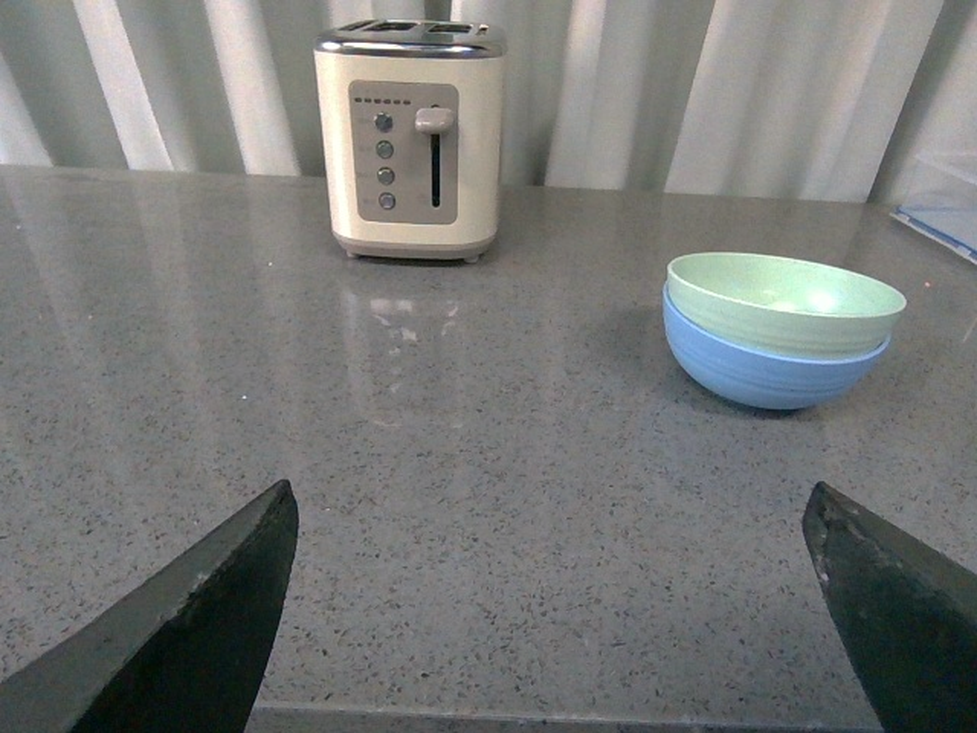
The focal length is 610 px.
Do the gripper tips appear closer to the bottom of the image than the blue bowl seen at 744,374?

yep

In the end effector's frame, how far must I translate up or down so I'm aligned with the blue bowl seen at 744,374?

down: 10.4 cm

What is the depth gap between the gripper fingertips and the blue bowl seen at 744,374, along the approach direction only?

about 22.3 cm

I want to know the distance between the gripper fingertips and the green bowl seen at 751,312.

about 26.6 cm

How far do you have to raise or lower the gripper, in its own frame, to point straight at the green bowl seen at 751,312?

down: 6.4 cm

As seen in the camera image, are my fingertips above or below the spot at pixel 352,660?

above

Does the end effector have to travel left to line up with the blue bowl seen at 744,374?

nope

